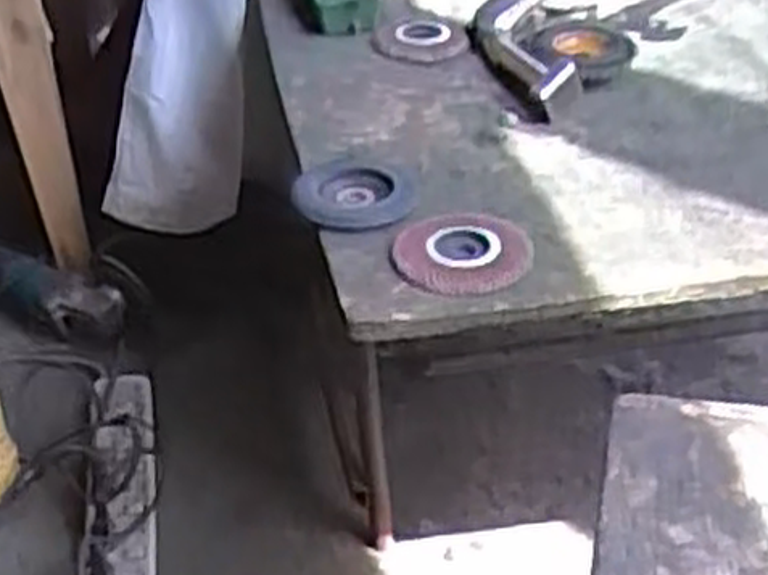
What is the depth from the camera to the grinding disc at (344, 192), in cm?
87.7
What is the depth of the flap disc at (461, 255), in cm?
81.3
